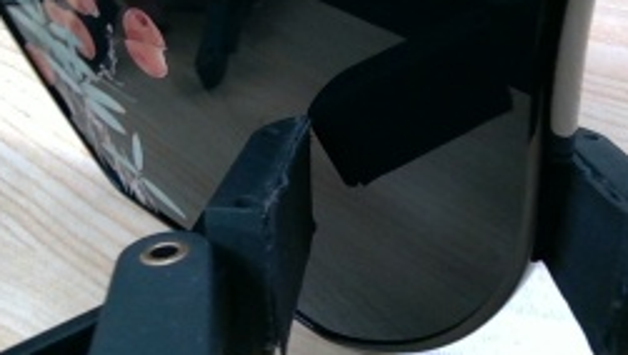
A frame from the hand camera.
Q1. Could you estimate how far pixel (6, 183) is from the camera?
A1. Approximately 0.221 meters.

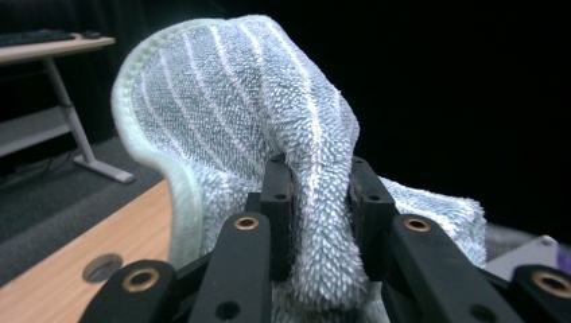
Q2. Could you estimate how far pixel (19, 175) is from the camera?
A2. Approximately 1.663 meters.

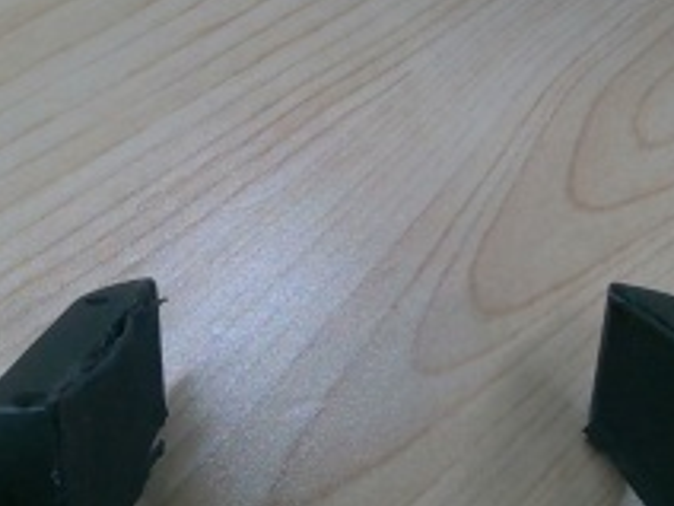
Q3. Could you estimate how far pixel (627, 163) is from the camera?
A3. Approximately 0.133 meters.

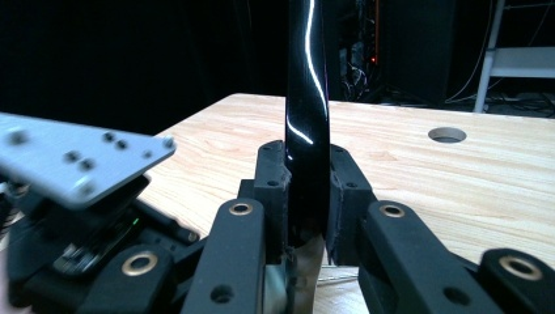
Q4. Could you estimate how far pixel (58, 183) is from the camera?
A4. Approximately 0.106 meters.

